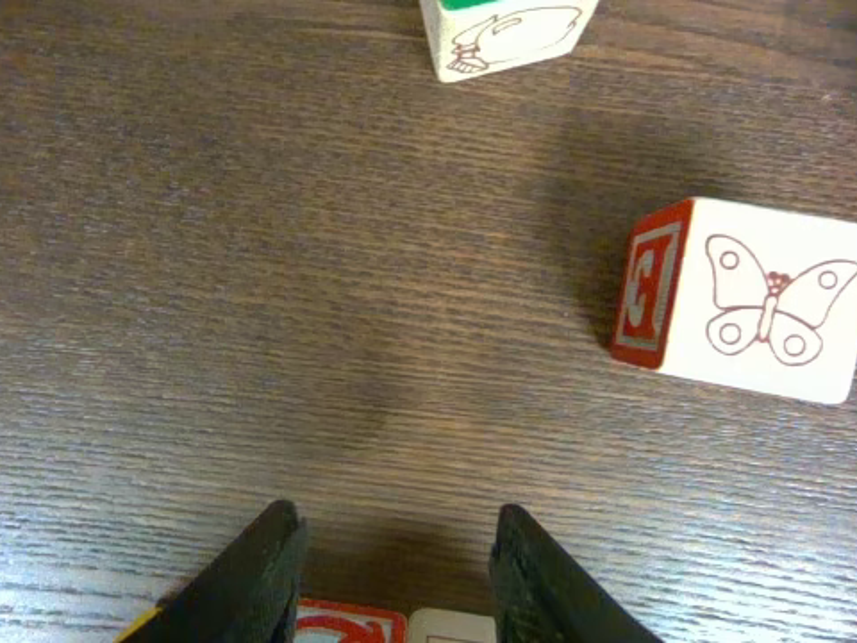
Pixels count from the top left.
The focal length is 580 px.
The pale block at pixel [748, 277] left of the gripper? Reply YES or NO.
NO
